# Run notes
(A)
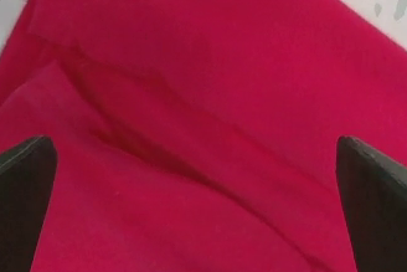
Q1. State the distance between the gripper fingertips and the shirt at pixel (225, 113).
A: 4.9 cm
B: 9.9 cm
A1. B

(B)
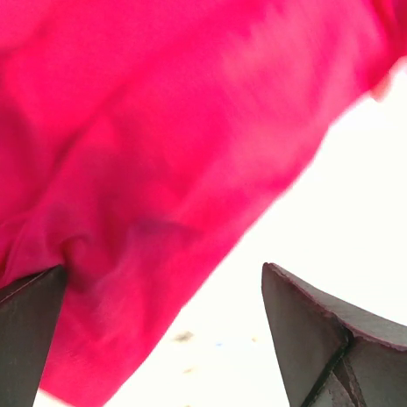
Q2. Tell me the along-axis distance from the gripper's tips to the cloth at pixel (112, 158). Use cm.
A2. 1.6 cm

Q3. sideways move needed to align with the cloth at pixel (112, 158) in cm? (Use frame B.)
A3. Left 1.6 cm

